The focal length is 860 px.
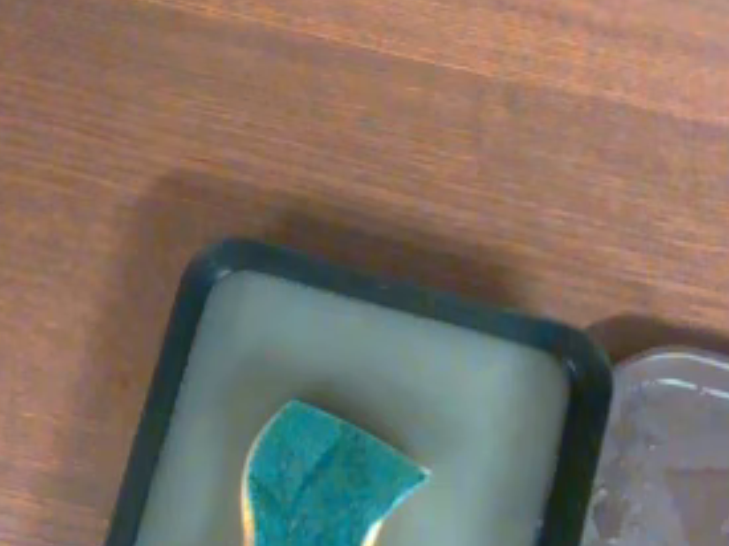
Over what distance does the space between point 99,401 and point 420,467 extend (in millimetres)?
151

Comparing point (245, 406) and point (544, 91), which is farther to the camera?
point (544, 91)

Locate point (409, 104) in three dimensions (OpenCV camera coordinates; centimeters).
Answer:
(2.2, -8.5, 43.5)

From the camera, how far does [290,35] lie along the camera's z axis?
0.44m

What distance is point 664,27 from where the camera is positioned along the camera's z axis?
17.84 inches

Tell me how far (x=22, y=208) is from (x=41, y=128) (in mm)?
42

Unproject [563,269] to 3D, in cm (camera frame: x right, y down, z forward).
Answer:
(9.5, -0.2, 42.3)

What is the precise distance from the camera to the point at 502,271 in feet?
1.38

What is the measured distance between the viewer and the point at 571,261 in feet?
1.39

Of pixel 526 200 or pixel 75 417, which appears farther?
pixel 526 200

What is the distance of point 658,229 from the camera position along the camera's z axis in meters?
0.43

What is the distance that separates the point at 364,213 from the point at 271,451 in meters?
0.13

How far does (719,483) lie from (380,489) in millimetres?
162

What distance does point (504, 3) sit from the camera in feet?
1.48

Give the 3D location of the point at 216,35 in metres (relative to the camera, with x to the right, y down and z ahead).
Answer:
(-0.076, -0.122, 0.435)

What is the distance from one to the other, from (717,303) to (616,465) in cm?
9.4

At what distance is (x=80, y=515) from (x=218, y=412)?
0.08 m

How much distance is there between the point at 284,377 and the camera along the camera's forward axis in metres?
0.40

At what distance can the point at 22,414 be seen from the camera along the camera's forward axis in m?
0.39

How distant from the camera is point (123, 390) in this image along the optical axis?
1.301 ft

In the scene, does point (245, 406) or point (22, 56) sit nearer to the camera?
point (245, 406)
